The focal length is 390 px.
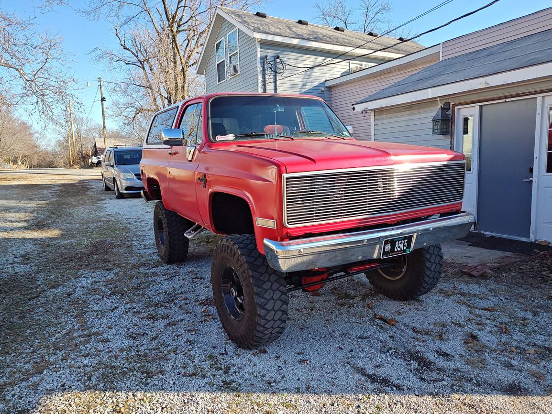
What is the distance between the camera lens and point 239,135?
3.96m

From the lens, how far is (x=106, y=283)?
16.2ft

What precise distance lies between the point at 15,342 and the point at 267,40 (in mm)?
12749

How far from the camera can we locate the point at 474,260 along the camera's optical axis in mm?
5500

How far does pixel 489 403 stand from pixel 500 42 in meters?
8.78

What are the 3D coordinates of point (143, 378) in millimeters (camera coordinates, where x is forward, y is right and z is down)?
(2842, -975, 1263)

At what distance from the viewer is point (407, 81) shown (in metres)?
9.25

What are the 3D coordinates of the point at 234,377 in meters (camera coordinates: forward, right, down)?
(2.86, -0.31, 1.26)

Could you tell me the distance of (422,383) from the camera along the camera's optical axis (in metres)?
2.72

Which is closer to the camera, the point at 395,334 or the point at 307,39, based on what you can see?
the point at 395,334

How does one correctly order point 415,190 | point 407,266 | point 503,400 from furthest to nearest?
1. point 407,266
2. point 415,190
3. point 503,400

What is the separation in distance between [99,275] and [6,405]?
2830 millimetres

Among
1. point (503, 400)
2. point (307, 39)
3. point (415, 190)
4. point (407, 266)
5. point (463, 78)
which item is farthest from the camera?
point (307, 39)

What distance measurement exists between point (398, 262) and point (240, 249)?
1.90 metres

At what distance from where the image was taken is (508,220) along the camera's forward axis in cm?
667

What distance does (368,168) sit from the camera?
2961mm

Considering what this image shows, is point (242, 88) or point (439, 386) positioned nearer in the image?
point (439, 386)

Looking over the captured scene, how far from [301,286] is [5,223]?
9.11m

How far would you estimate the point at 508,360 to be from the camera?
298 cm

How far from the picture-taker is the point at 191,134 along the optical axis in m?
4.37

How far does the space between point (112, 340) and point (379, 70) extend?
11.8 metres

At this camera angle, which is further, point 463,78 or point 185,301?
point 463,78

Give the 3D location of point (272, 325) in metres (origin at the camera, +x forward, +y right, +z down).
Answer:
(3.02, -0.02, 0.92)
